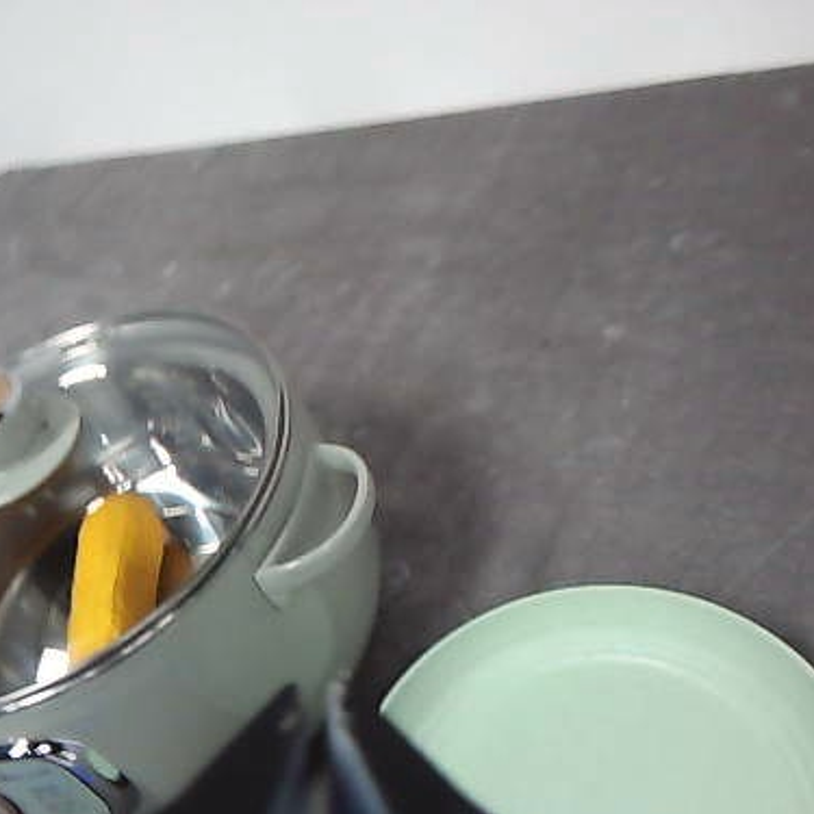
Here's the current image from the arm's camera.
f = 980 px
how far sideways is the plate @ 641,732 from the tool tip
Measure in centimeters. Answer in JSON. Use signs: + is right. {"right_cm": 13.2}
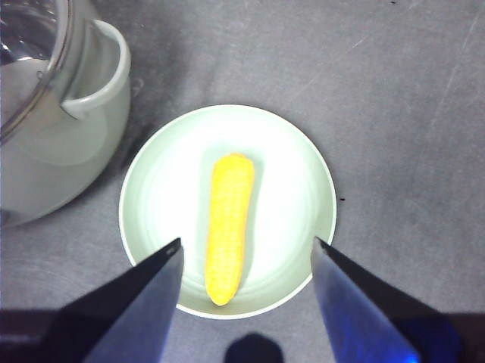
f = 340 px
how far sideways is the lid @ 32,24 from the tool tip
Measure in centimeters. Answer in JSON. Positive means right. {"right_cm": -20.3}
